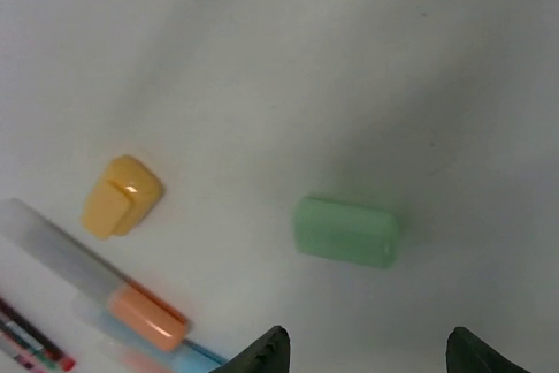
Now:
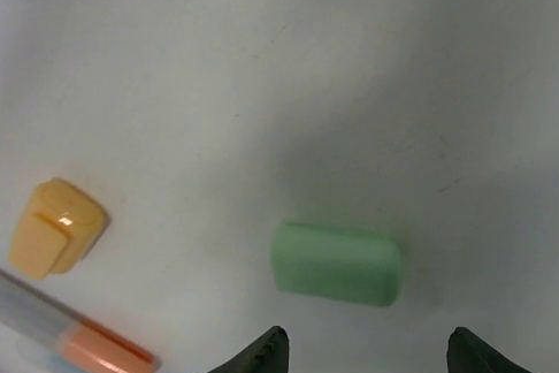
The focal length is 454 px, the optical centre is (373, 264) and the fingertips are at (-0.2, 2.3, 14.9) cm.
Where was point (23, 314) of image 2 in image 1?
[83, 273]
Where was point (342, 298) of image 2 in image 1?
[349, 259]
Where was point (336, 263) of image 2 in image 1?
[345, 229]
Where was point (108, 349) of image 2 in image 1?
[150, 309]
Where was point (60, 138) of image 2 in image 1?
[134, 122]
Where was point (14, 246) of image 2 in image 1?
[86, 209]
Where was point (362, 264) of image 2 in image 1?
[367, 230]
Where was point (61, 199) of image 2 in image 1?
[129, 171]
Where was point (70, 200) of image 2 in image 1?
[136, 173]
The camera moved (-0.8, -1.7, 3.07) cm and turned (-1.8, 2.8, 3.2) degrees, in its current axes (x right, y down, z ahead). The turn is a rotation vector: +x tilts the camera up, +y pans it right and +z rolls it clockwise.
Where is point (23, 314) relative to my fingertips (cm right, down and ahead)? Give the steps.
Same point in image 1: (83, 273)
Lens distortion: small
With the camera's turn undone = (83, 273) rotated by (1.8, -2.8, -3.2) degrees = (52, 276)
Parallax in y = 276 − 314 = -38 px
Pixels from centre = 276 − 264 = 12 px
Depth = (focal length × move down − pixels from centre × move ahead) ÷ parallax = (454 × (-1.7) − 12 × 3.07) ÷ (-38) = (-771.8 − 36.84) ÷ (-38) = -808.64 ÷ (-38) = 21.3 cm
Right of the camera ≈ -16.7 cm
Down from the camera ≈ 2.4 cm
From the fingertips = (right, down, depth) − fingertips = (-16.7, 2.4, 21.3) − (-0.2, 2.3, 14.9) = (-16.5, 0.1, 6.4) cm
Would the fingertips close on that exact spot? no
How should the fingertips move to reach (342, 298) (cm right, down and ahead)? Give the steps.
Same point in image 1: (349, 259)
Lens distortion: small
With the camera's turn undone = (349, 259) rotated by (1.8, -2.8, -3.2) degrees = (326, 247)
Parallax in y = 247 − 298 = -51 px
Pixels from centre = 247 − 264 = -17 px
Depth = (focal length × move down − pixels from centre × move ahead) ÷ parallax = (454 × (-1.7) − (-17) × 3.07) ÷ (-51) = (-771.8 − (-52.19)) ÷ (-51) = -719.61 ÷ (-51) = 14.1 cm
Right of the camera = (x − centre x) × depth ÷ focal length = (342 − 373) × 14.1 ÷ 454 = -1.0 cm
Down from the camera = (y − centre y) × depth ÷ focal length = (298 − 264) × 14.1 ÷ 454 = 1.1 cm
From the fingertips = (right, down, depth) − fingertips = (-1.0, 1.1, 14.1) − (-0.2, 2.3, 14.9) = (-0.8, -1.2, -0.8) cm
Would the fingertips close on that exact spot? maybe
